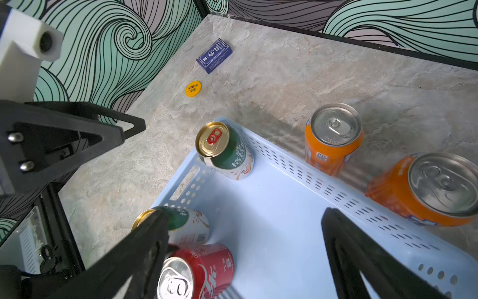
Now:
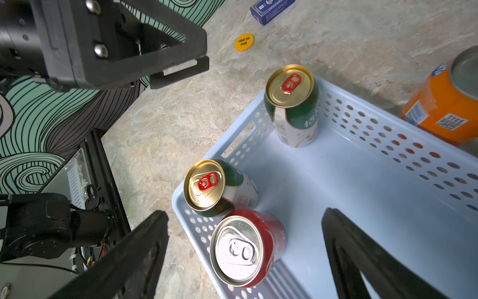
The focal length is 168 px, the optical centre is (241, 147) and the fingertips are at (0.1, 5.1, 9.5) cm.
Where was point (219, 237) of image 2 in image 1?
[161, 279]
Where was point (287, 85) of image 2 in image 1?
[211, 138]
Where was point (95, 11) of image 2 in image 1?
[17, 140]
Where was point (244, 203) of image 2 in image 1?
[191, 241]
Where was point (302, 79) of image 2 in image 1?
[222, 132]
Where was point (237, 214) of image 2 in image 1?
[175, 255]
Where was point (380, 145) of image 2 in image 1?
[294, 172]
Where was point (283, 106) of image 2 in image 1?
[210, 155]
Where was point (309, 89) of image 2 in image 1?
[227, 139]
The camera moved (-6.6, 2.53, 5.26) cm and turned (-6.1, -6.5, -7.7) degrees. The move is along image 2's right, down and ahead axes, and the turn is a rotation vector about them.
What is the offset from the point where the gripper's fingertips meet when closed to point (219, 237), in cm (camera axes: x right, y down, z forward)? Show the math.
In image 1: (161, 279)
Lens distortion: small
Without the rotation = (161, 279) rotated by (6.1, 6.5, 7.7) degrees = (174, 238)
Shift in x = 174 - 219 = -45 px
Pixels from centre = 174 - 241 = -67 px
Depth = (focal length * move right - pixels from centre * move ahead) / shift = (168 * (-6.6) - (-67) * 5.26) / (-45) = (-1108.8 - (-352.42)) / (-45) = -756.38 / (-45) = 16.8 cm
Right of the camera ≈ -2.2 cm
Down from the camera ≈ 8.3 cm
Offset = (right, down, depth) - fingertips = (-2.2, 8.3, 16.8) - (0.1, 5.1, 9.5) = (-2.3, 3.2, 7.3) cm
Is that point where the fingertips would close? no
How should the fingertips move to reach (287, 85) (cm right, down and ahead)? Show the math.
In image 1: (211, 138)
Lens distortion: small
Without the rotation = (211, 138) rotated by (6.1, 6.5, 7.7) degrees = (233, 117)
Shift in x = 233 - 287 = -54 px
Pixels from centre = 233 - 241 = -8 px
Depth = (focal length * move right - pixels from centre * move ahead) / shift = (168 * (-6.6) - (-8) * 5.26) / (-54) = (-1108.8 - (-42.08)) / (-54) = -1066.72 / (-54) = 19.8 cm
Right of the camera ≈ 5.3 cm
Down from the camera ≈ -6.8 cm
Offset = (right, down, depth) - fingertips = (5.3, -6.8, 19.8) - (0.1, 5.1, 9.5) = (5.2, -11.9, 10.3) cm
Is that point where the fingertips would close? no
